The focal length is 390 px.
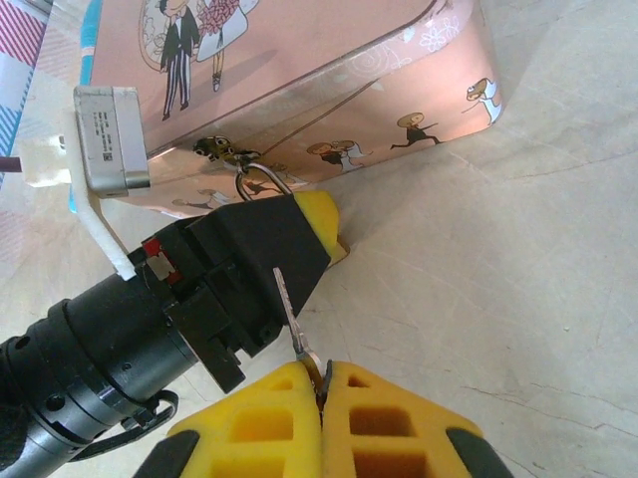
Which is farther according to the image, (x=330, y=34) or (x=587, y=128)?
(x=587, y=128)

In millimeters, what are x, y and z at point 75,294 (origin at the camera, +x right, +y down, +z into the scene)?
(-245, 55, 399)

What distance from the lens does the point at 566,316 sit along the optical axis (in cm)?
15.8

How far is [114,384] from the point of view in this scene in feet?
0.484

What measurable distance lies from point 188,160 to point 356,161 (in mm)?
91

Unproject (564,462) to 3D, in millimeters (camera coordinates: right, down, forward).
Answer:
(96, 85, 149)

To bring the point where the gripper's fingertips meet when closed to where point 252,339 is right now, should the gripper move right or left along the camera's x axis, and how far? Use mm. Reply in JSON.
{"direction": "left", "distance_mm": 27}

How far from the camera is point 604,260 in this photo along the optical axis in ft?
0.507

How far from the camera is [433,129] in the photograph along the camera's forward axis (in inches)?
7.42

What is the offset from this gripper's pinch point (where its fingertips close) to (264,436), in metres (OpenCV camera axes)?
(-0.011, 0.002, -0.020)

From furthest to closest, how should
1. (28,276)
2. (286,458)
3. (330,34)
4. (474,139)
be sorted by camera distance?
(28,276), (474,139), (330,34), (286,458)

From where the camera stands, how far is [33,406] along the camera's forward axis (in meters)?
0.139

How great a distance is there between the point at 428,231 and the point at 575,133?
7.6 cm

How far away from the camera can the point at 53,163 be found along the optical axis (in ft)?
0.570

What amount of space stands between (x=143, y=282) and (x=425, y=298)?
128mm

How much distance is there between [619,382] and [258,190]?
7.55 inches

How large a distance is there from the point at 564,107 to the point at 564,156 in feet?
0.078

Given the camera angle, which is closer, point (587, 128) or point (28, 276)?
point (587, 128)

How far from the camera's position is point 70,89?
1.726 ft

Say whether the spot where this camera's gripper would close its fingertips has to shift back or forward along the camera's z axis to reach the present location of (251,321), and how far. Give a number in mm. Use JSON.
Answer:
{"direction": "forward", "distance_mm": 69}

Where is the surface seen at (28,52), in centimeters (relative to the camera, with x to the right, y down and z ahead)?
(-51.2, -33.7, 69.5)

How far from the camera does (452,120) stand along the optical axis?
7.20 inches

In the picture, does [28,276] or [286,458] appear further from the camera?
[28,276]

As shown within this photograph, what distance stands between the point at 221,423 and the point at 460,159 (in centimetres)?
17.4

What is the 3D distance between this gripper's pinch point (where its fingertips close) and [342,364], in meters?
0.010

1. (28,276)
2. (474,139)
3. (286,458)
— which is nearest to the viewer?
(286,458)

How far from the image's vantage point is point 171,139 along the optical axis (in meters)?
0.195
